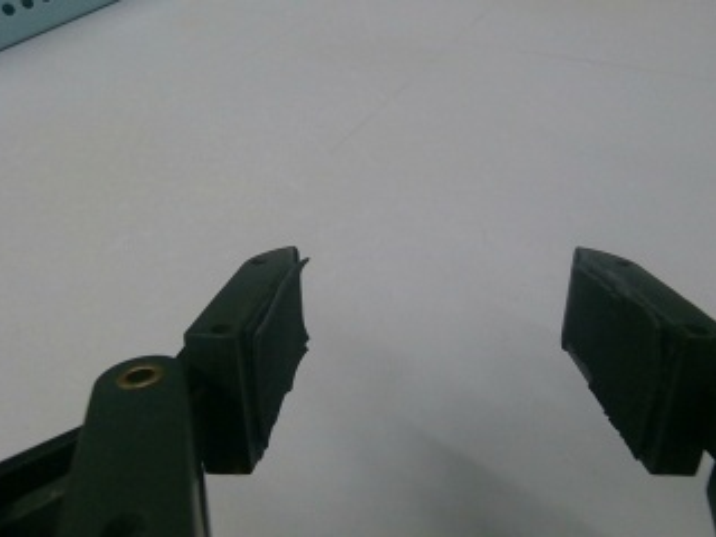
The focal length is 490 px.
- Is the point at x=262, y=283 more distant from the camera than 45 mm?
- yes
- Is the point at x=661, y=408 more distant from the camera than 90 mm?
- no
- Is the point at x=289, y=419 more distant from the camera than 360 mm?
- no
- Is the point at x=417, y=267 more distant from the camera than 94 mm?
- yes
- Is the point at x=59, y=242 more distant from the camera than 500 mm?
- no
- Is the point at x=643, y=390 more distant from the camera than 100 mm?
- no
